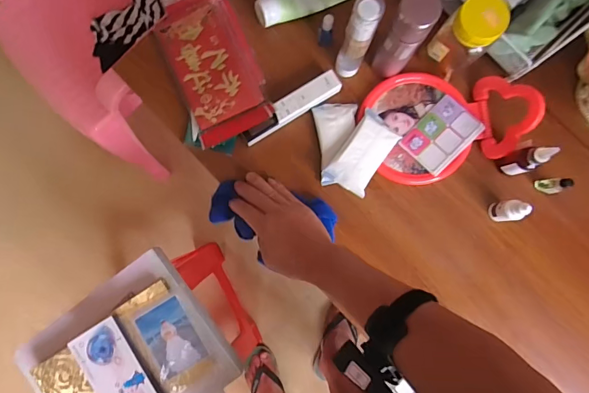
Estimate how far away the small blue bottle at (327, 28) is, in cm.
54.0
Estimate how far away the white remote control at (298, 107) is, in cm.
54.2
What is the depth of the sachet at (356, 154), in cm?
52.9
